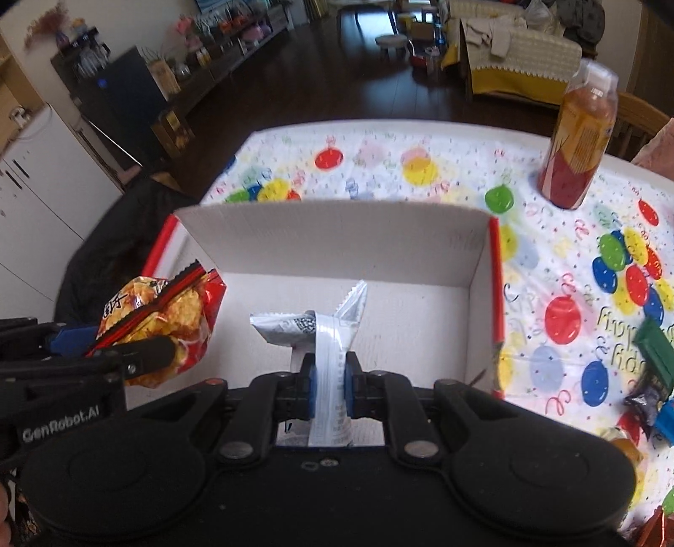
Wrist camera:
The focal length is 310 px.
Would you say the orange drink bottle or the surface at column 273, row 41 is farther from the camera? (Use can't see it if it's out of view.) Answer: surface at column 273, row 41
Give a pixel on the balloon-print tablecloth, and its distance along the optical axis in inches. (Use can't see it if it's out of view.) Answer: column 421, row 168, 14.7 inches
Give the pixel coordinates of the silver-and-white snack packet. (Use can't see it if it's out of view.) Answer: column 324, row 337
